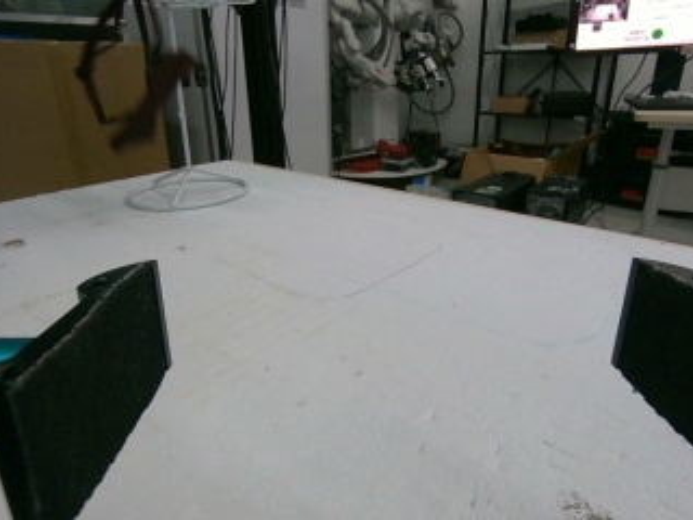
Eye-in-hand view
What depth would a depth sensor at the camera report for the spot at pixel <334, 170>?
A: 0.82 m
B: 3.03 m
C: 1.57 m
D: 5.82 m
B: 3.03 m
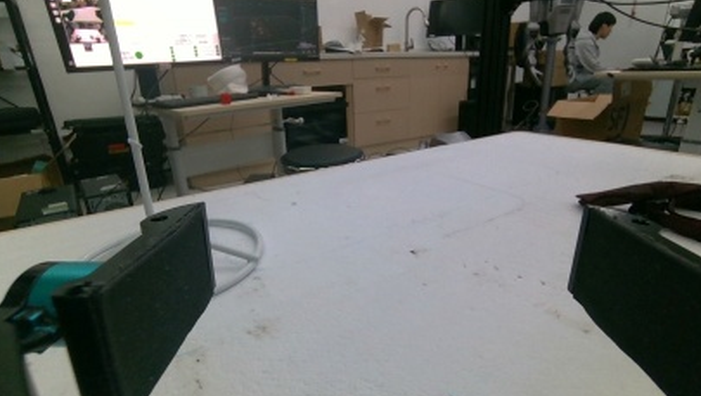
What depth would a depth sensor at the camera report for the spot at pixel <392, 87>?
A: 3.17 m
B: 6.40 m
A: 3.17 m
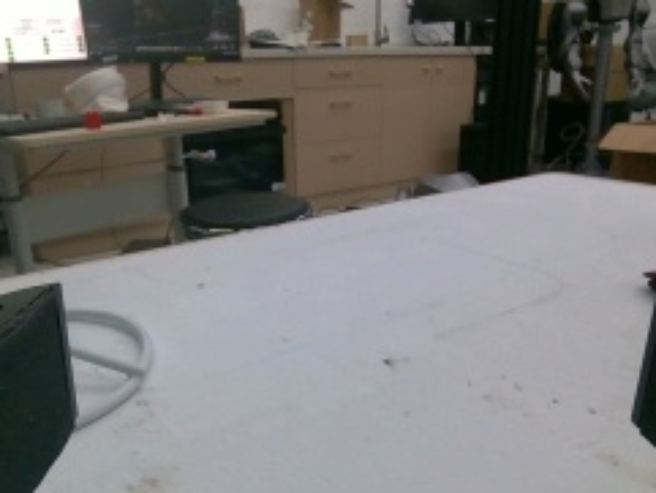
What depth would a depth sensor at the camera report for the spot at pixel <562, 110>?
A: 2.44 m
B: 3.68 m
B: 3.68 m
